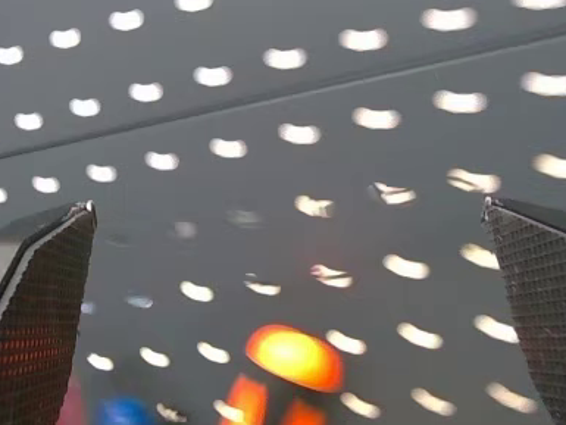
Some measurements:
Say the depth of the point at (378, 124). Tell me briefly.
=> Looks like 166 mm.
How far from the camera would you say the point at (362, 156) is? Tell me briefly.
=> 170 mm, roughly.
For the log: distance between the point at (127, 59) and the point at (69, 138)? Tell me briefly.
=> Somewhere around 35 mm.
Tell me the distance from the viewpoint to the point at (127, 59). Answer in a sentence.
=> Its depth is about 178 mm.
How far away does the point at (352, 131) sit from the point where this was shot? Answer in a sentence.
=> Its depth is about 168 mm.
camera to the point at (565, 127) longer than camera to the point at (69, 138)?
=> no
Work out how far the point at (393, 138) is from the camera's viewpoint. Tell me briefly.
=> 166 mm, roughly.
